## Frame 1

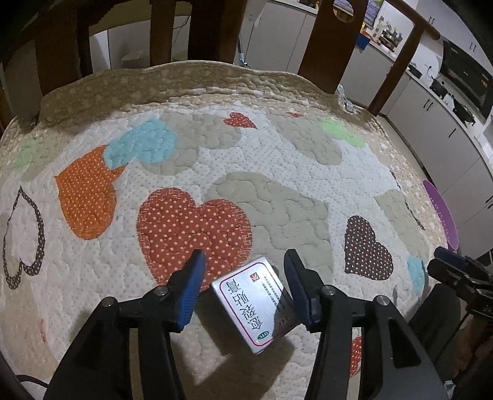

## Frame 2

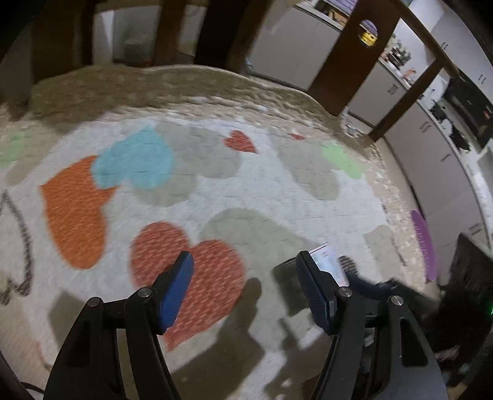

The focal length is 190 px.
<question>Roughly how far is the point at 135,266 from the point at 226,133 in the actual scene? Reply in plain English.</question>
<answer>The segment joining the point at 135,266 and the point at 226,133 has a length of 18.1 cm.</answer>
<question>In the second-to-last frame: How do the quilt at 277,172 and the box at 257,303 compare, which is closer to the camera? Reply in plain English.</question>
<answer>Of the quilt at 277,172 and the box at 257,303, the one in front from the camera's view is the box.</answer>
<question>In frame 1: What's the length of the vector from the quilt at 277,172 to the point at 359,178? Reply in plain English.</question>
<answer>Measured point to point, the quilt at 277,172 and the point at 359,178 are 12.6 cm apart.</answer>
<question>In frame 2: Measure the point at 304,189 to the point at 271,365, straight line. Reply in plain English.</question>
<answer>The distance from the point at 304,189 to the point at 271,365 is 19.2 cm.</answer>
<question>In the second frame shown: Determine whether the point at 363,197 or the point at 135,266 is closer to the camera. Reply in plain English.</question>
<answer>Checking the point at 363,197 against the point at 135,266, the one with less depth is the point at 135,266.</answer>
